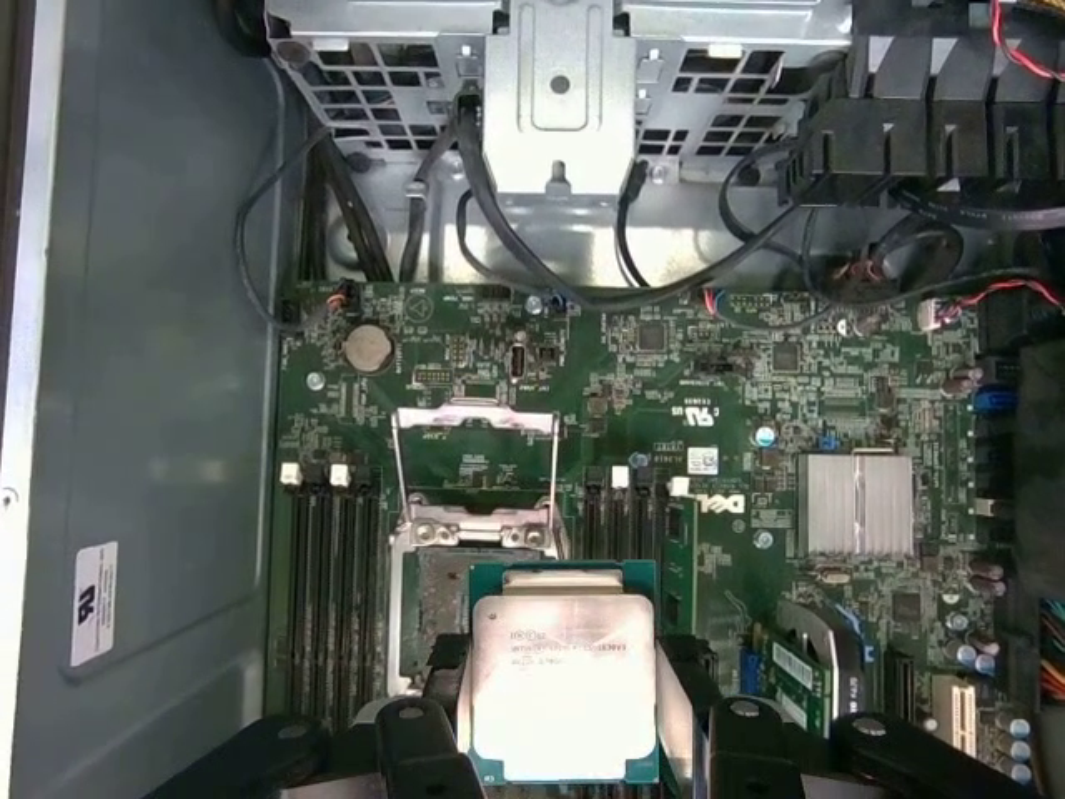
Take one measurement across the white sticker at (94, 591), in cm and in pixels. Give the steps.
Actual span ~ 3.0 cm
Endpoints: (91, 657), (97, 546)
Span in pixels = sqrt((97 - 91)**2 + (657 - 546)**2) = 111 px
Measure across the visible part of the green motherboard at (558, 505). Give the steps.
Actual span ~ 29.9 cm
Endpoints: (273, 505), (970, 505)
Span in pixels = 970 - 273 = 697 px
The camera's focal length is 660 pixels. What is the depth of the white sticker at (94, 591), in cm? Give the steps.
Distance = focal length * actual span / span in pixels = 660 * 3.0 / 111 = 17.8 cm
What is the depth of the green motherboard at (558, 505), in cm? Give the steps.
Distance = focal length * actual span / span in pixels = 660 * 29.9 / 697 = 28.3 cm
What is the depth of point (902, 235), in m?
0.269
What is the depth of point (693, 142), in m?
0.285
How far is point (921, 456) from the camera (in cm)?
28.2
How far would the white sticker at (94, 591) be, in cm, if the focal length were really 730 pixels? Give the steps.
Distance = focal length * actual span / span in pixels = 730 * 3.0 / 111 = 19.7 cm
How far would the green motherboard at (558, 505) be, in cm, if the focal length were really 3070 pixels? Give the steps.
Distance = focal length * actual span / span in pixels = 3070 * 29.9 / 697 = 131.7 cm
